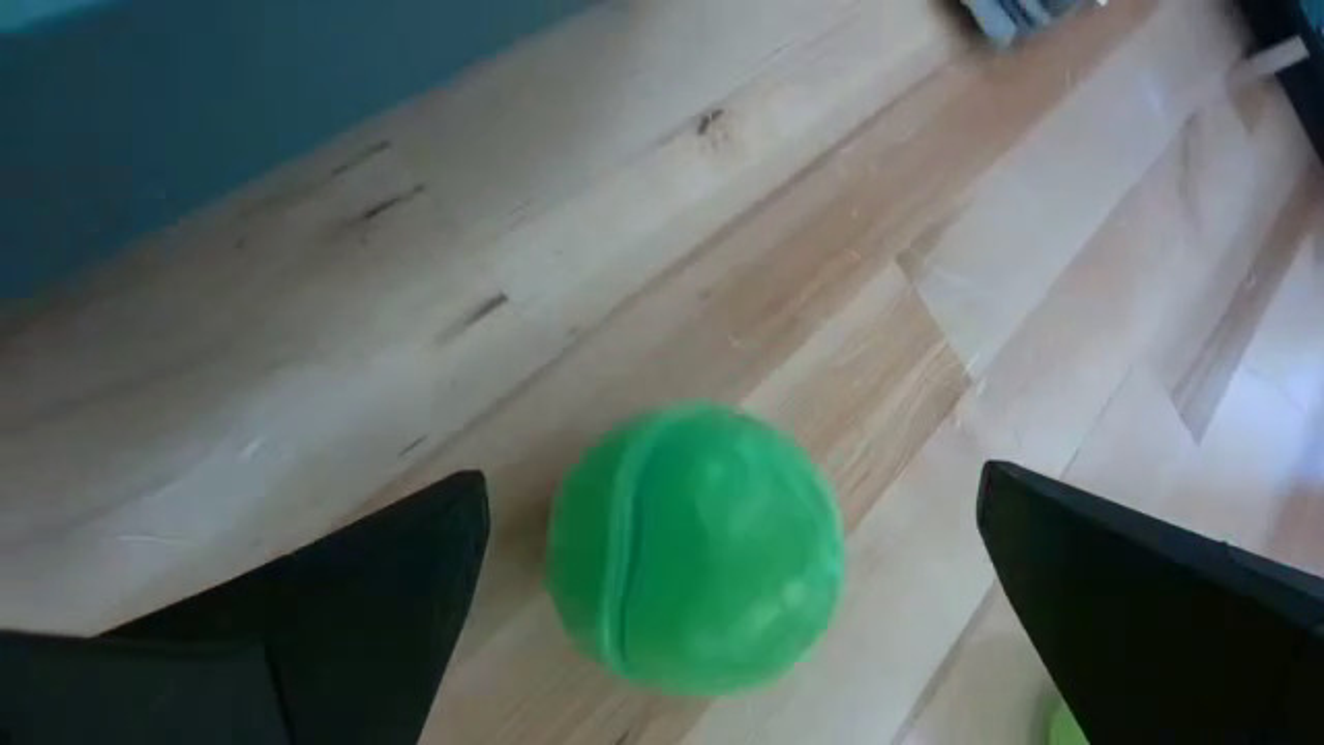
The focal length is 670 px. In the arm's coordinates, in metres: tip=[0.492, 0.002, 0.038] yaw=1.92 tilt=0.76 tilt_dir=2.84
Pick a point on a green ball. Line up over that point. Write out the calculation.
Green ball: pixel (696, 543)
Where the gripper would land: (724, 496)
Error right in the image ≈ -0.005 m
Error up in the image ≈ -0.007 m
Image right, in the arm's axes = (cos(yaw), sin(yaw)) = (cos(1.92), sin(1.92)) = (-0.342, 0.940)
Image up, in the arm's axes = (-sin(yaw), cos(yaw)) = (-0.940, -0.342)
Move = error right × image right + error up × image up = -0.005 × (-0.342, 0.940) + (-0.007) × (-0.940, -0.342) = (0.008, -0.002) m
New position = tip + move = (0.492, 0.002) + (0.008, -0.002) = (0.500, 0.000) m
Distance to move = √(0.008² + (-0.002)²) = 0.008 m
Lined up before moving (within 0.02 m)? 0.008 < 0.02, so yes
